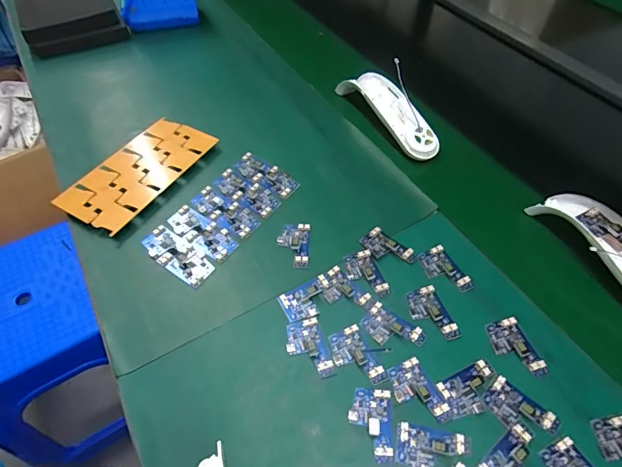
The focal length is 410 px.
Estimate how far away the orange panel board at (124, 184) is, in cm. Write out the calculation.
Endpoints: (78, 220), (191, 127)
Real size ≈ 18.5 cm
Size in pixels = √((191 - 78)² + (220 - 127)²) = 146 px
Distance from the camera = focal length · real size / size in pixels = 410 · 18.5 / 146 = 52.0 cm
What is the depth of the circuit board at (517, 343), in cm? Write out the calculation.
Endpoints: (499, 320), (537, 375)
Real size ≈ 6.3 cm
Size in pixels = √((537 - 499)² + (375 - 320)²) = 67 px
Distance from the camera = focal length · real size / size in pixels = 410 · 6.3 / 67 = 38.6 cm
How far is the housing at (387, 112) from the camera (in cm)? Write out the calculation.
Endpoints: (345, 79), (434, 157)
Real size ≈ 17.0 cm
Size in pixels = √((434 - 345)² + (157 - 79)²) = 118 px
Distance from the camera = focal length · real size / size in pixels = 410 · 17.0 / 118 = 59.1 cm
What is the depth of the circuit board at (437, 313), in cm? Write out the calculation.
Endpoints: (418, 288), (450, 340)
Real size ≈ 6.1 cm
Size in pixels = √((450 - 418)² + (340 - 288)²) = 61 px
Distance from the camera = focal length · real size / size in pixels = 410 · 6.1 / 61 = 41.0 cm
